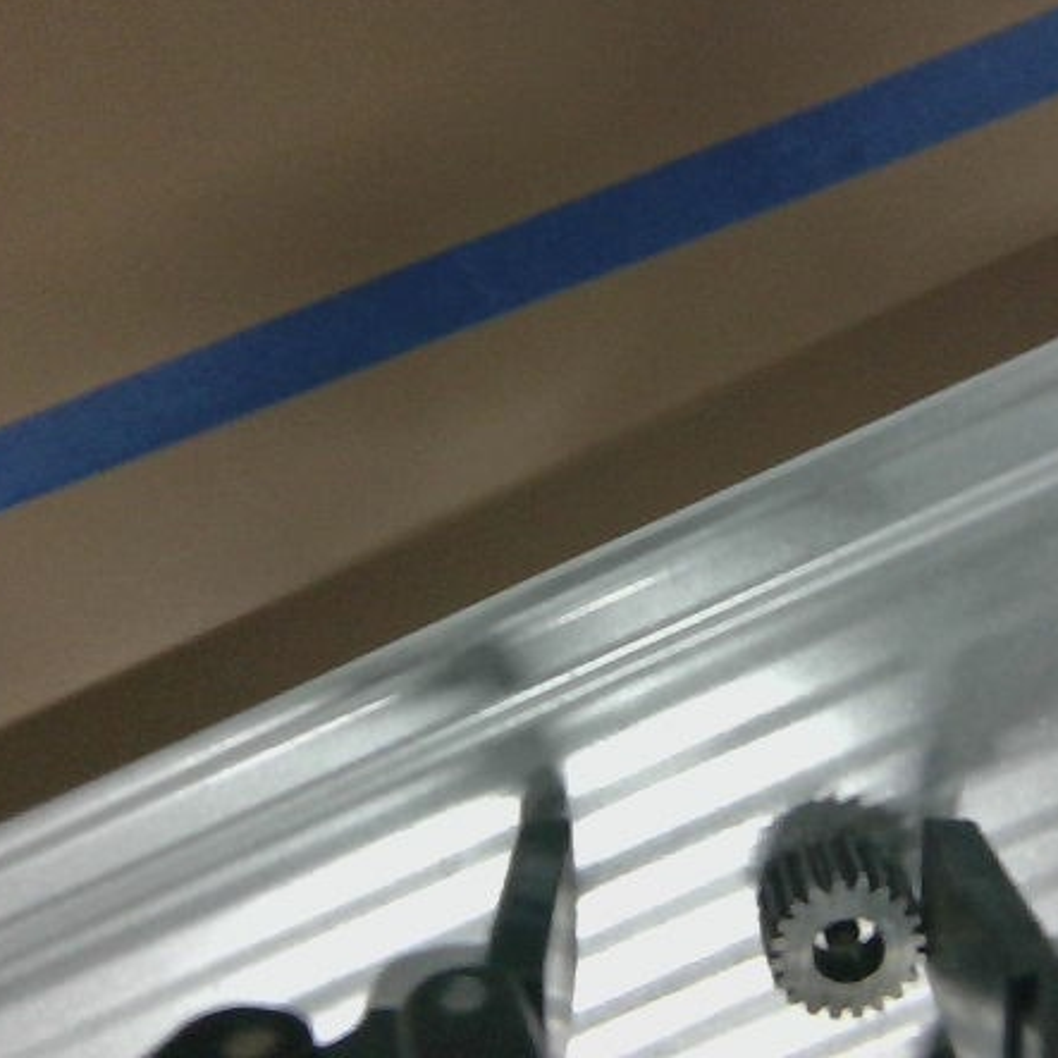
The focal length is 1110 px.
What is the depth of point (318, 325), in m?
0.141
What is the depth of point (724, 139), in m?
0.139
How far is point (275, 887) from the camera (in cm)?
15.3
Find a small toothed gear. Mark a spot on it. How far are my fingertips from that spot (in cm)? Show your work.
Where the fingertips would meet: pixel (743, 884), depth: about 16.0 cm
Small toothed gear: pixel (839, 920), depth: about 15.4 cm
Ahead = object depth - fingertip depth = 15.4 - 16.0 = -0.6 cm
Right of the fingertips: about 1.3 cm
Down from the fingertips: about 0.3 cm
Total distance = sqrt(ahead^2 + right^2 + down^2) = sqrt((-0.6)^2 + 1.3^2 + 0.3^2) = 1.5 cm
